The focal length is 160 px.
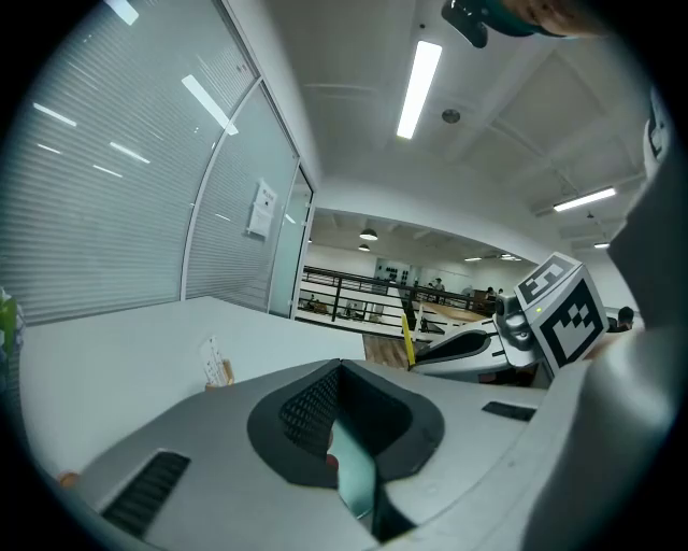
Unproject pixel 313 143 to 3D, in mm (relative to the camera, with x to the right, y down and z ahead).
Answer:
(-464, -1927, 1969)

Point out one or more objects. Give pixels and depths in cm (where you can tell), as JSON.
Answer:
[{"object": "strip light", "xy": [420, 88]}, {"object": "paper notice", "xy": [258, 208], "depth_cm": 127.8}]

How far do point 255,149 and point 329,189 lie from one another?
193.3 centimetres

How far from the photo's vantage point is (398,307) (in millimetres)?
3450

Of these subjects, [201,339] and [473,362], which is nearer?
[473,362]

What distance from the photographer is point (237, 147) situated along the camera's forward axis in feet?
2.70

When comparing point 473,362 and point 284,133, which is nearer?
point 473,362

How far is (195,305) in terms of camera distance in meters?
0.68

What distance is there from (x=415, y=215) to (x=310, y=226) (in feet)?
6.34

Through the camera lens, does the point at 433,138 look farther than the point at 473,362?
Yes

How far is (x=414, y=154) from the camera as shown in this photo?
2714 millimetres

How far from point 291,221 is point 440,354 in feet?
7.55

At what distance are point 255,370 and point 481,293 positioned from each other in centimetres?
557.0

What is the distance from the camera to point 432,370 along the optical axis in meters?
0.14

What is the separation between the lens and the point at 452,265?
4.15 m

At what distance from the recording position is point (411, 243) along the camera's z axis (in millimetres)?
4196

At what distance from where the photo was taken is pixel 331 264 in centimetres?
426.2

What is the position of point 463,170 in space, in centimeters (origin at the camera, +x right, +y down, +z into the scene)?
(257.6, -227.7, 269.3)
